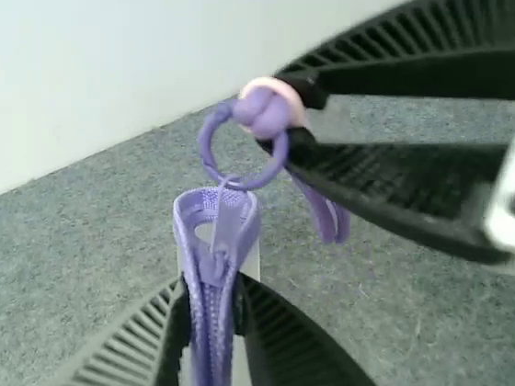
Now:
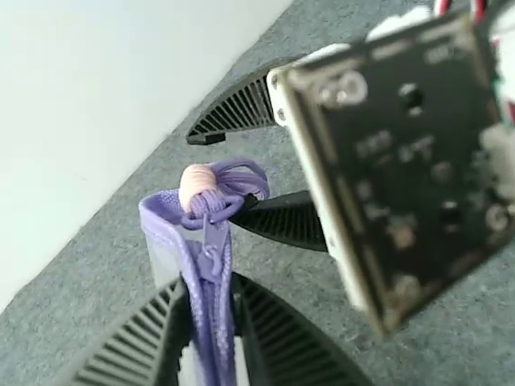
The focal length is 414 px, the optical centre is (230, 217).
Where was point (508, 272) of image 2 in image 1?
[416, 384]
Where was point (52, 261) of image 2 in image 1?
out of view
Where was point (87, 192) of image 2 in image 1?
[54, 149]
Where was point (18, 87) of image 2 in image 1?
[33, 22]
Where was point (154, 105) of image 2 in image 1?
[156, 95]
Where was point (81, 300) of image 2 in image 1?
[5, 256]
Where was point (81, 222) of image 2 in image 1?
[33, 175]
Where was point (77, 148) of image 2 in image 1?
[64, 103]
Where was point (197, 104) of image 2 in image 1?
[194, 111]
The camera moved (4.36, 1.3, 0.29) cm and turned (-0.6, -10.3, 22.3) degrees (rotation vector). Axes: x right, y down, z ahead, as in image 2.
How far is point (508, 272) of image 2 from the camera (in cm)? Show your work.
Same point in image 1: (416, 384)
Lens distortion: small
Corrected for the turn = (416, 384) rotated by (0.6, 10.3, -22.3) degrees = (569, 291)
Shift in x = 569 − 508 = 61 px
Pixels from centre = 569 − 230 = 339 px
Depth = (focal length × move right − pixels from centre × move ahead) ÷ shift = (414 × 4.36 − 339 × 0.29) ÷ 61 = (1805.04 − 98.31) ÷ 61 = 1706.73 ÷ 61 = 28.0 cm
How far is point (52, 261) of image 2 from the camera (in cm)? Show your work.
Same point in image 1: out of view, so can't triangulate
Depth ≈ 52.3 cm
